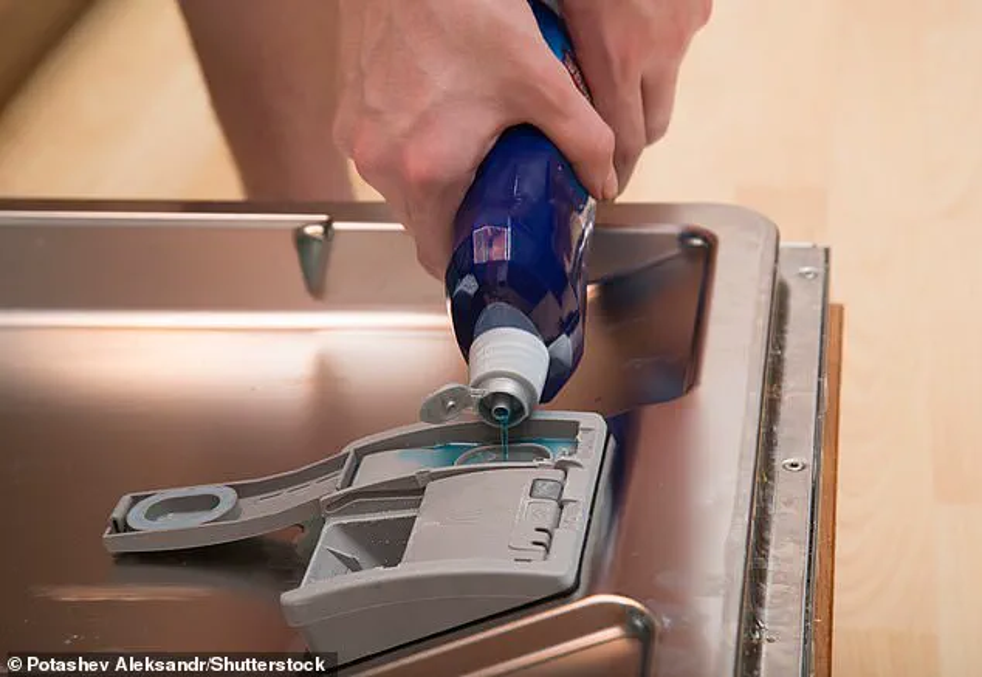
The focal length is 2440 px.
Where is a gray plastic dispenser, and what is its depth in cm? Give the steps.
Pixel: (406, 529)
Endpoints: (113, 552), (597, 501)
Size in pixels = sqrt((597 - 113)**2 + (552 - 501)**2) = 487 px
Actual size ~ 19.5 cm
Distance from the camera = focal length * actual size / size in pixels = 2440 * 19.5 / 487 = 97.7 cm
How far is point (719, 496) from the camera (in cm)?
100.4
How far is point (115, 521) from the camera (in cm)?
105.5
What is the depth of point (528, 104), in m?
1.074
